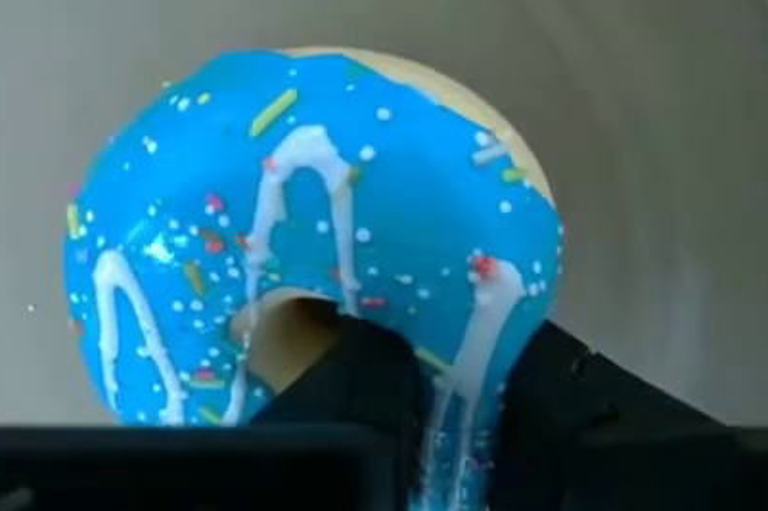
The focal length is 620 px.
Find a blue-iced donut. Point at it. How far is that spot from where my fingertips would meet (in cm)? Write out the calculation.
Where the fingertips would meet: at (438, 299), depth ~ 10.9 cm
Blue-iced donut: at (408, 228), depth ~ 7.5 cm
Ahead = object depth - fingertip depth = 7.5 - 10.9 = -3.4 cm
Right of the fingertips ~ -0.7 cm
Down from the fingertips ~ -1.4 cm
Distance = sqrt(ahead**2 + right**2 + down**2) = sqrt((-3.4)**2 + (-0.7)**2 + (-1.4)**2) = 3.7 cm
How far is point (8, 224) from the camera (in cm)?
10.9
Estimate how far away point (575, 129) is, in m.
0.096
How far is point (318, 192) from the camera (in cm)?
7.7
